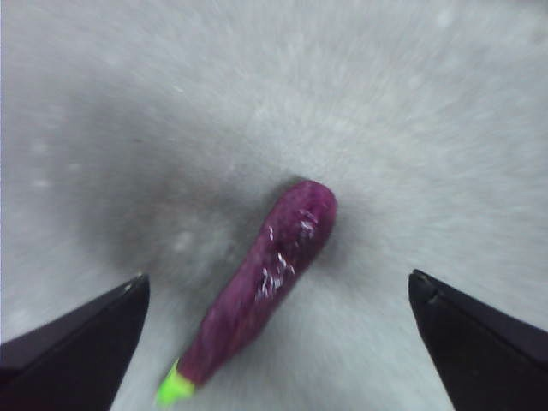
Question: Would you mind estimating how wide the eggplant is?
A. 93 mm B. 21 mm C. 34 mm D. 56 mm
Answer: C.

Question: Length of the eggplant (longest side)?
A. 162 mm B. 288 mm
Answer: A.

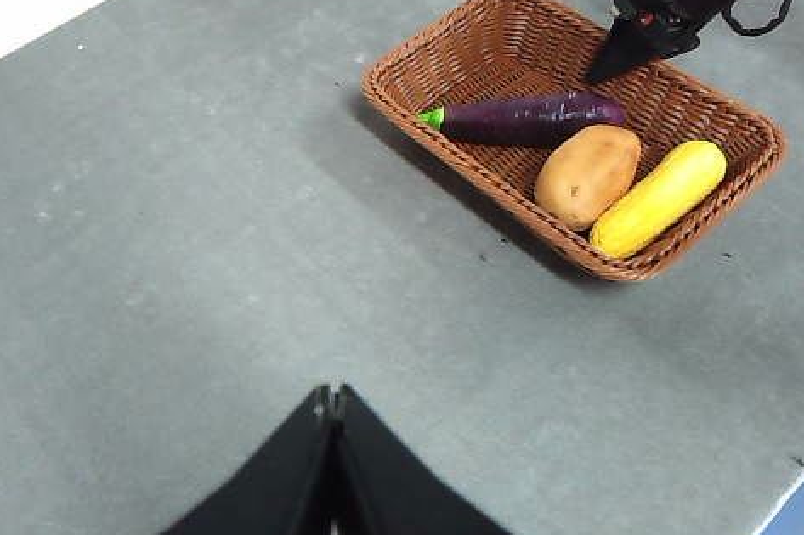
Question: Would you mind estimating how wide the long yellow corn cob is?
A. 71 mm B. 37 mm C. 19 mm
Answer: B.

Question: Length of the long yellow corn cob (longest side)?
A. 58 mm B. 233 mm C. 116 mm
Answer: C.

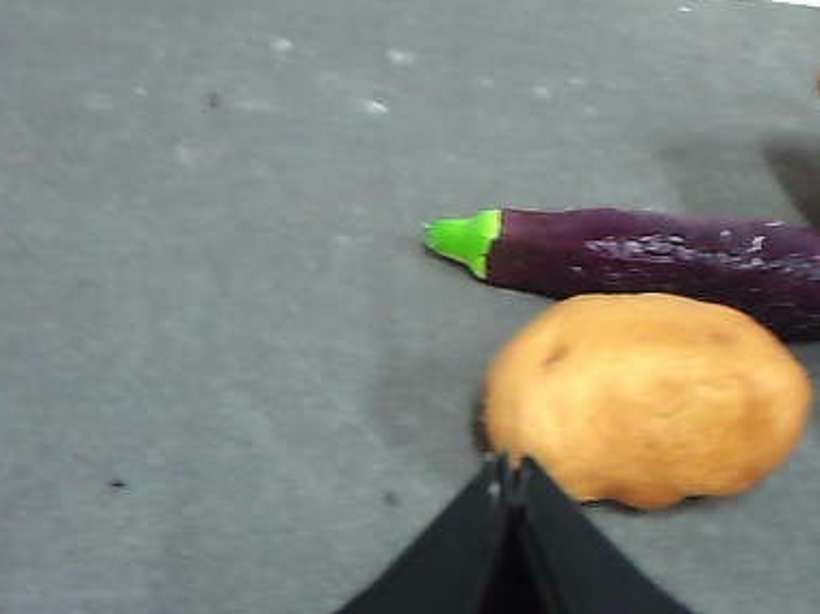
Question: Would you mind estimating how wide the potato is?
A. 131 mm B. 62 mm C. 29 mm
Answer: B.

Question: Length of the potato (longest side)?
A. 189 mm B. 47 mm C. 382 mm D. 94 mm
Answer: D.

